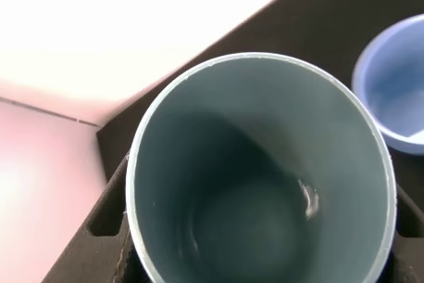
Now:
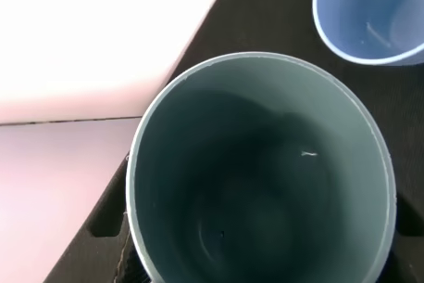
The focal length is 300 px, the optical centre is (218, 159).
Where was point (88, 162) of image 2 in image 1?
[19, 155]
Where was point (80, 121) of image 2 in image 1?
[23, 105]
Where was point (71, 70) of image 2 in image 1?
[44, 46]
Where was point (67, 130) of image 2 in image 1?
[4, 110]
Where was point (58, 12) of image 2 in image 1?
out of view
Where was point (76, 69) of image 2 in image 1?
[50, 47]
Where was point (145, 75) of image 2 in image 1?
[120, 82]
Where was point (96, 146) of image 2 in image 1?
[35, 139]
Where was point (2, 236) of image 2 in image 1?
out of view
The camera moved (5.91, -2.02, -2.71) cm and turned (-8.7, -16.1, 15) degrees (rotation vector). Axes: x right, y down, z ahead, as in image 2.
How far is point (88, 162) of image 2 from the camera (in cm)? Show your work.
Match in image 1: (19, 155)
Lens distortion: small
Corrected for the turn = (19, 155) rotated by (8.7, 16.1, -15) degrees = (122, 148)
Parallax in x = 122 - 88 = 34 px
Pixels from centre = 122 - 218 = -96 px
Depth = (focal length * move right - pixels from centre * move ahead) / parallax = (300 * 5.91 - (-96) * (-2.71)) / 34 = (1773 - 260.16) / 34 = 1512.84 / 34 = 44.5 cm
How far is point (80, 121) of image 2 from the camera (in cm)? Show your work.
Match in image 1: (23, 105)
Lens distortion: small
Corrected for the turn = (23, 105) rotated by (8.7, 16.1, -15) degrees = (111, 104)
Parallax in x = 111 - 80 = 31 px
Pixels from centre = 111 - 218 = -107 px
Depth = (focal length * move right - pixels from centre * move ahead) / parallax = (300 * 5.91 - (-107) * (-2.71)) / 31 = (1773 - 289.97) / 31 = 1483.03 / 31 = 47.8 cm
